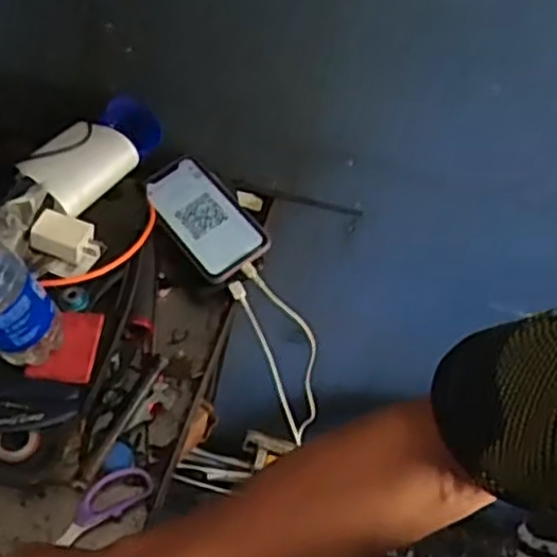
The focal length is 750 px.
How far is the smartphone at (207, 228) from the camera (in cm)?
79.5
